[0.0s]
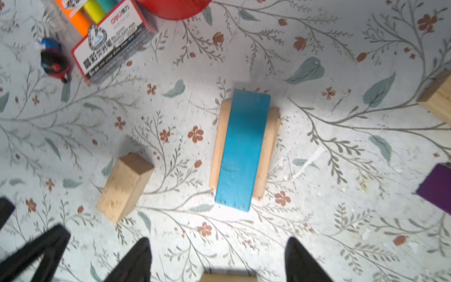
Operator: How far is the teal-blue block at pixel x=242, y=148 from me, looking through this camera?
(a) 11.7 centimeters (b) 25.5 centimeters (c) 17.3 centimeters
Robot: c
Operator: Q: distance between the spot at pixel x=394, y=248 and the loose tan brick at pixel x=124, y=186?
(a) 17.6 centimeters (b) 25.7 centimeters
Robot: b
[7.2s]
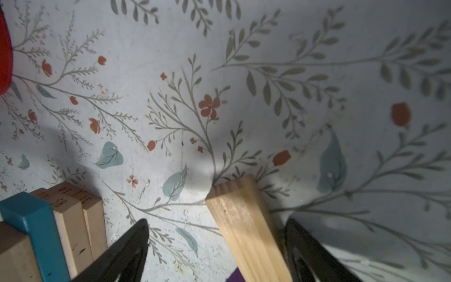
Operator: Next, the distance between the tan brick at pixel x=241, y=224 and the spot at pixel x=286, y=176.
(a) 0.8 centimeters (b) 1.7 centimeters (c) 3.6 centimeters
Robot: c
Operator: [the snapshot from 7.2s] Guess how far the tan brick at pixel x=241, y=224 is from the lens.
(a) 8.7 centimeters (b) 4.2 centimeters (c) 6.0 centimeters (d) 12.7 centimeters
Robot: a
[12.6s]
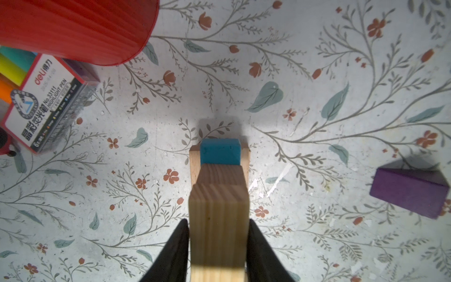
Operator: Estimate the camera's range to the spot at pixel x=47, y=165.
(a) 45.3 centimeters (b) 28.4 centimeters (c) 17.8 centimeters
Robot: c
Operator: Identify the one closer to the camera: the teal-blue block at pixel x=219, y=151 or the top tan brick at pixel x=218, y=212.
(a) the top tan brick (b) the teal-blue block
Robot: a
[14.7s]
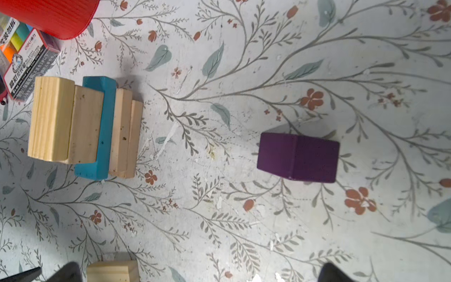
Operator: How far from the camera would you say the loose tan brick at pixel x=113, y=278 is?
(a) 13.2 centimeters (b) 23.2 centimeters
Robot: b
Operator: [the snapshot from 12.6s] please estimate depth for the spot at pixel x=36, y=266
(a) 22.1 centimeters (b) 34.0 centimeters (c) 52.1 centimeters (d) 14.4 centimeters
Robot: a
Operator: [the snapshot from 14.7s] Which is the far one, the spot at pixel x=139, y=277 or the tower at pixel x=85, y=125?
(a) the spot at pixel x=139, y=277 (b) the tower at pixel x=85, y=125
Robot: a
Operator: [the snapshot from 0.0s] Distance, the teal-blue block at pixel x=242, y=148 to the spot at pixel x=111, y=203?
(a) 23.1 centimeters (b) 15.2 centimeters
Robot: b
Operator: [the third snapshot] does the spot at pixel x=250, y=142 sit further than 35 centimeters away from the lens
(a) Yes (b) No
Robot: b
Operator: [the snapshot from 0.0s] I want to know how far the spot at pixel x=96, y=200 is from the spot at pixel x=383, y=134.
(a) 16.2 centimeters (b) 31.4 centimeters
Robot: b
